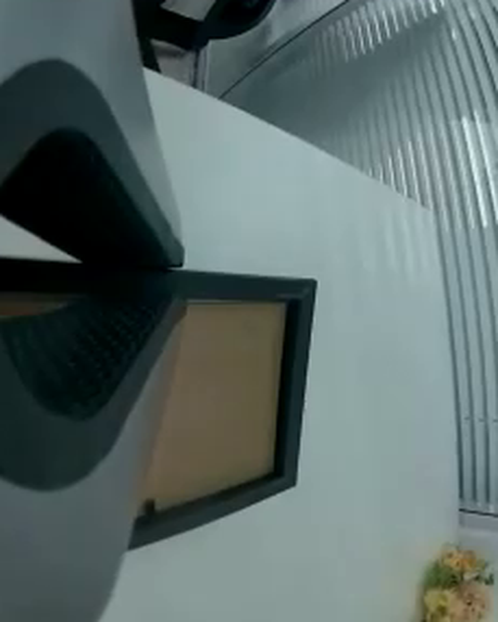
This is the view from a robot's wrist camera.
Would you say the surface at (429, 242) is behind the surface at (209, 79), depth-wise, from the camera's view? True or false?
false

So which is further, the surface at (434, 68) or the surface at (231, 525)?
the surface at (434, 68)

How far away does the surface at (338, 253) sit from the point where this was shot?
28.8 centimeters

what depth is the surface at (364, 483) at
27.7 centimeters

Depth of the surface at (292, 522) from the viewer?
22.3 centimeters

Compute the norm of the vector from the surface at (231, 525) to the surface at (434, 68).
71.2 centimeters

